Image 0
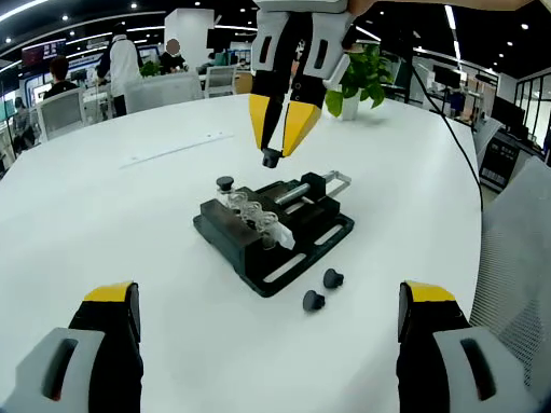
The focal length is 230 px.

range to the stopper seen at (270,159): 18.7 cm.
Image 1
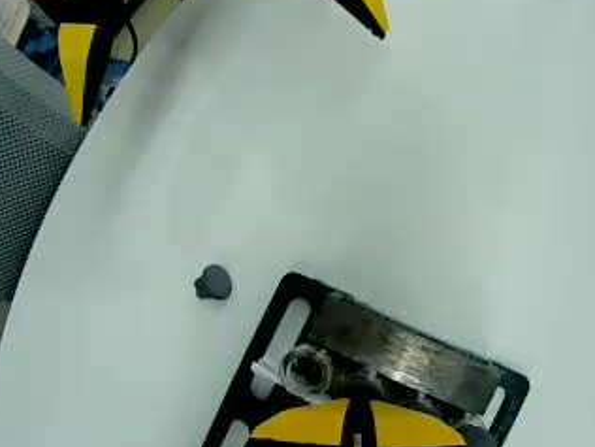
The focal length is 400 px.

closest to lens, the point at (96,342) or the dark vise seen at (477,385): The dark vise seen at (477,385).
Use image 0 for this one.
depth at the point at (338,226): 27.1 cm.
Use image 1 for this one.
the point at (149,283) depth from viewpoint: 22.2 cm.
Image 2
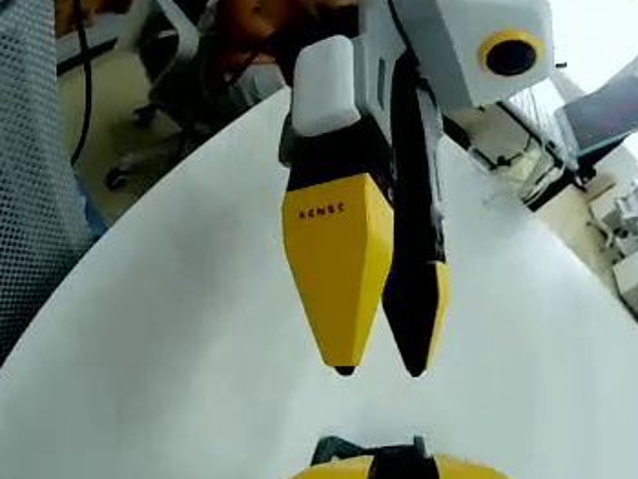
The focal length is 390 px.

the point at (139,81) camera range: 134.4 cm.
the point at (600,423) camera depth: 36.0 cm.
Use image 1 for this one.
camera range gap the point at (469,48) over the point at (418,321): 3.2 cm.
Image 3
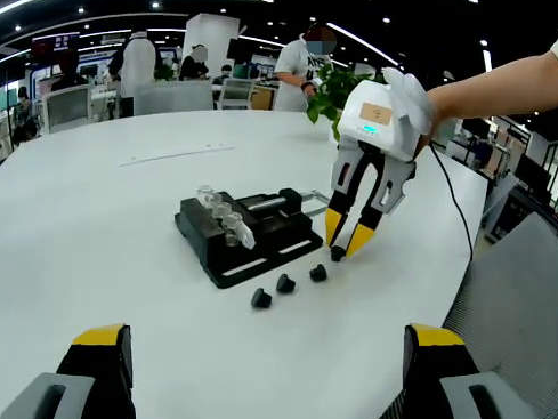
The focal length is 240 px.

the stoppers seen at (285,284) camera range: 22.4 cm.
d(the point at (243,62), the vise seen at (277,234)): 402.3 cm.
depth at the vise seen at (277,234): 28.1 cm.
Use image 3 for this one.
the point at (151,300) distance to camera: 18.7 cm.
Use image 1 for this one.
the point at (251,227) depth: 21.7 cm.
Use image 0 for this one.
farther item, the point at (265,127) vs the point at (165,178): The point at (165,178).
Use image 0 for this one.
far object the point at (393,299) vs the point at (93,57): The point at (93,57).
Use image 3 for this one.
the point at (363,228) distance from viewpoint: 25.5 cm.
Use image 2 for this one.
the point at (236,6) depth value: 70.0 cm.
